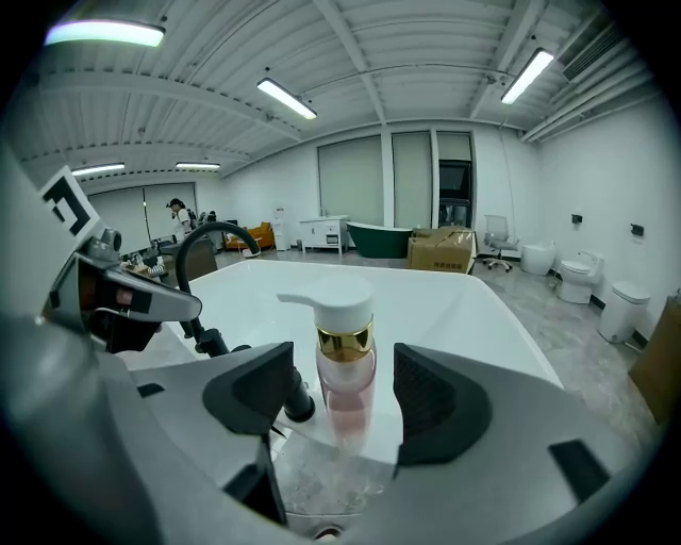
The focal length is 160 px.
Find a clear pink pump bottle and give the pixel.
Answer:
[344, 362]

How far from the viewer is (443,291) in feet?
2.195

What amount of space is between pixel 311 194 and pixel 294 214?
72.5 cm

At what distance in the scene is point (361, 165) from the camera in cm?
315.7

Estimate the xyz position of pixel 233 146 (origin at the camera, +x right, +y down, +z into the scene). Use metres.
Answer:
(-2.689, -3.152, 3.006)

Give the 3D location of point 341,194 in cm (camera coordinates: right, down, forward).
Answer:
(2.0, -179.7, 354.3)

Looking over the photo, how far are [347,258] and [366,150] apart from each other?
241.7 cm

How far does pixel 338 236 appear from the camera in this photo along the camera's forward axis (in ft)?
10.797

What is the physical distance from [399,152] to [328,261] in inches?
106.69

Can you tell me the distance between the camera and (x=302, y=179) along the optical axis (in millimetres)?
3702

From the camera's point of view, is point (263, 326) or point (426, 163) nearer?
point (263, 326)

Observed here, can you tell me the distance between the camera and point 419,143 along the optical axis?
256.8 centimetres

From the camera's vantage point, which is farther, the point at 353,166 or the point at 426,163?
the point at 353,166

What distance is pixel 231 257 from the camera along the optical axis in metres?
4.048

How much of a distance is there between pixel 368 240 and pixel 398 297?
2252 mm

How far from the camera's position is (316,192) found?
3.686 m

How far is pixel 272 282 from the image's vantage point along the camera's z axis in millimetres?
1019
